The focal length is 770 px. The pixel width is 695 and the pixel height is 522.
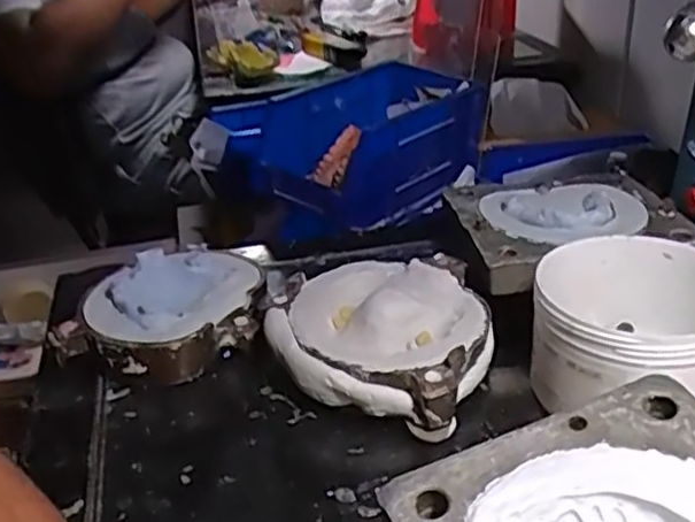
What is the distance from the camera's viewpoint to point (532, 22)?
1.11 m

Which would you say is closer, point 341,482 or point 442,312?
point 341,482

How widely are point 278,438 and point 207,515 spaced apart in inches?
2.00

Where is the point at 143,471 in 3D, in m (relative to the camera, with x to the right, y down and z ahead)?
(-0.089, 0.092, 0.341)

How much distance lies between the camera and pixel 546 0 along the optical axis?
1108 millimetres

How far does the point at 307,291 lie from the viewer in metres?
0.40

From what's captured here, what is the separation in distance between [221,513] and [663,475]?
0.17 metres

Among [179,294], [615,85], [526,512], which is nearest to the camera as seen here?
[526,512]

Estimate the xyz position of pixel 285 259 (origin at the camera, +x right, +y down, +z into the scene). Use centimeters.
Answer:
(-4.1, -0.1, 51.5)

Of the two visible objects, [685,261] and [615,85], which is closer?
[685,261]

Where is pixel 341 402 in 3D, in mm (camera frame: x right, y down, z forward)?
(-3, 65, 356)

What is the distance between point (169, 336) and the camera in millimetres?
384

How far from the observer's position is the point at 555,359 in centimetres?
33.4

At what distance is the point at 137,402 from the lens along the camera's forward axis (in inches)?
15.18

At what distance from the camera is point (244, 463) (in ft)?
1.11

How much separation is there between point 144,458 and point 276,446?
59 mm

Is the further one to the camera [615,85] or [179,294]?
[615,85]

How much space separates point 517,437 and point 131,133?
120.0 centimetres

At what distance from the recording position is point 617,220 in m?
0.44

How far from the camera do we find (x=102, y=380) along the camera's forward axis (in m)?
0.39

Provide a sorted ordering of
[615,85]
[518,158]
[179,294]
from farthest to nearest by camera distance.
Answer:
[615,85] → [518,158] → [179,294]

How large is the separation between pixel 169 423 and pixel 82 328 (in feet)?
0.23

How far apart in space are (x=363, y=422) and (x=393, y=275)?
88 mm
